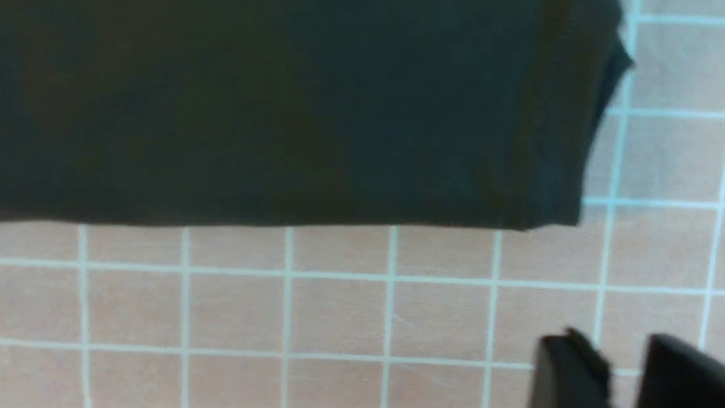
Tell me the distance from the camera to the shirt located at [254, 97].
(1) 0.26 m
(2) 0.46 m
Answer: (1) 0.26 m
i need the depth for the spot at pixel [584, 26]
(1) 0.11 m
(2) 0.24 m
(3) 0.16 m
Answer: (2) 0.24 m
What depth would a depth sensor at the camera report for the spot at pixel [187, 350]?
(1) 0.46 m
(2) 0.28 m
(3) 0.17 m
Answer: (2) 0.28 m
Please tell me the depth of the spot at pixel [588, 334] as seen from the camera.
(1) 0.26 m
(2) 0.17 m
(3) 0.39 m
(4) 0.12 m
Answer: (1) 0.26 m
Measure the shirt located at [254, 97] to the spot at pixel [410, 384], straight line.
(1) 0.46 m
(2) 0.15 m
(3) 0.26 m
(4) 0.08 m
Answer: (2) 0.15 m
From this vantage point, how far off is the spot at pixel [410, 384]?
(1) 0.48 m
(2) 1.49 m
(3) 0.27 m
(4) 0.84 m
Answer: (3) 0.27 m
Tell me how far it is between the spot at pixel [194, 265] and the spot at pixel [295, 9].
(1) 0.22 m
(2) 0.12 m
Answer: (2) 0.12 m
